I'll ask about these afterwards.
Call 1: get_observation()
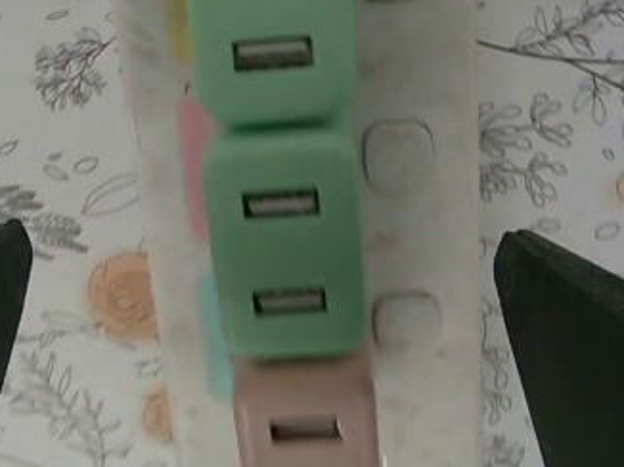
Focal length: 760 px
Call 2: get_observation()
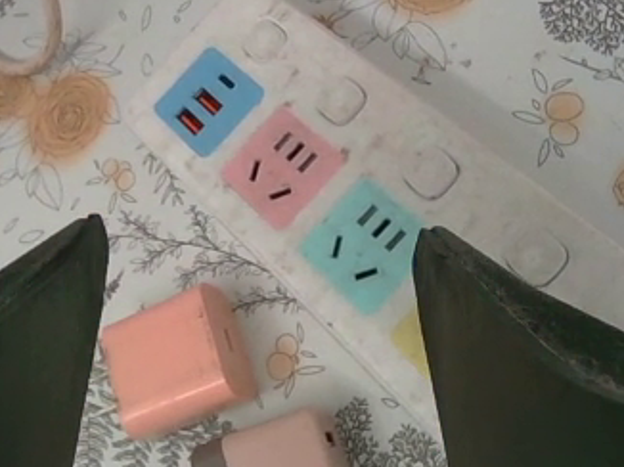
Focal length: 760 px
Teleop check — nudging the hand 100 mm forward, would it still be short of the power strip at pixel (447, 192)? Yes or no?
no
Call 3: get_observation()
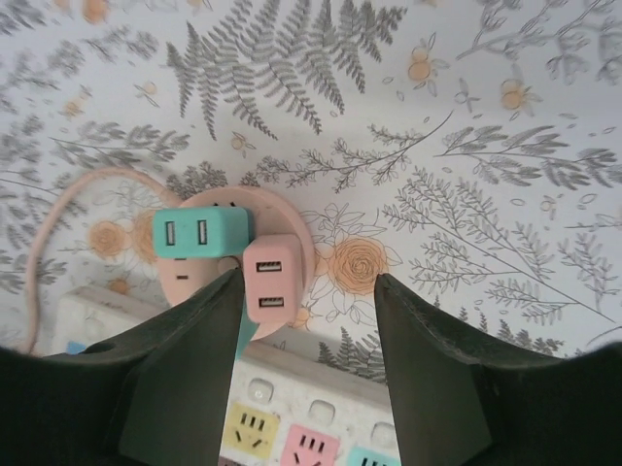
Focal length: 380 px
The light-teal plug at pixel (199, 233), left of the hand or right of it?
left
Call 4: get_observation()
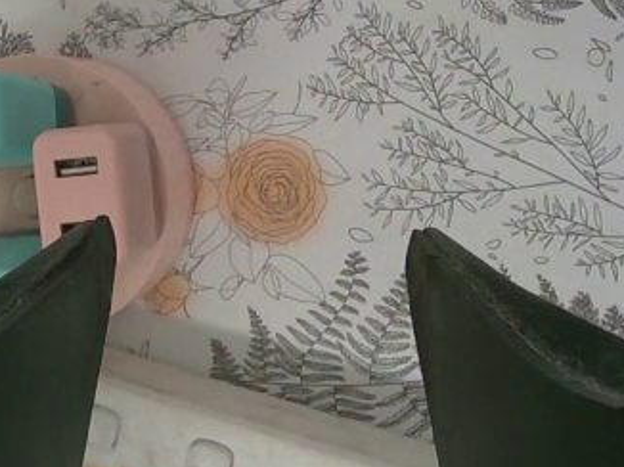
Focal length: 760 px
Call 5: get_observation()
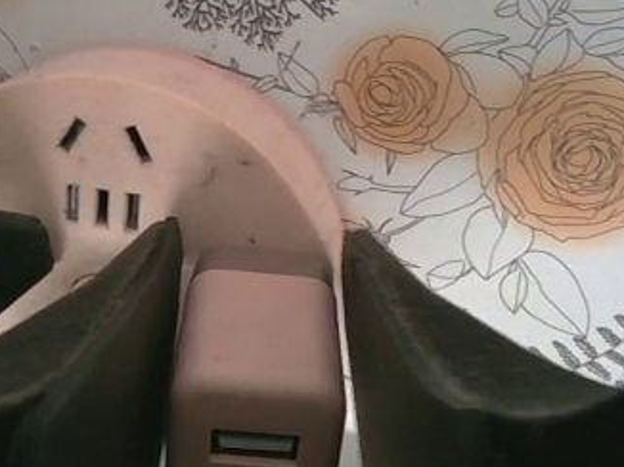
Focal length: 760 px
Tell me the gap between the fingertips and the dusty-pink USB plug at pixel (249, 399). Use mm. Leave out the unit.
42
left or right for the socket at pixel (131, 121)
left
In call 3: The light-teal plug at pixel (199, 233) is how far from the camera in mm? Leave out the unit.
192
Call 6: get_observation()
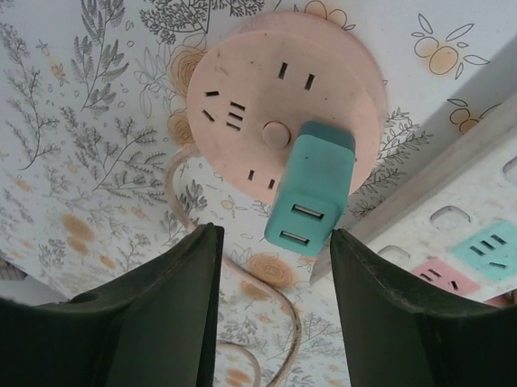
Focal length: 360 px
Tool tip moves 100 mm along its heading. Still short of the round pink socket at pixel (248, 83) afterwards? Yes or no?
no
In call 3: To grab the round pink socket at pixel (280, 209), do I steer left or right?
left
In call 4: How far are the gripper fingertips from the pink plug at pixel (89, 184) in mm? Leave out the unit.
79
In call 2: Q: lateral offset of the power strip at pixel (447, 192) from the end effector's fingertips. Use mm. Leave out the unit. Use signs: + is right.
58
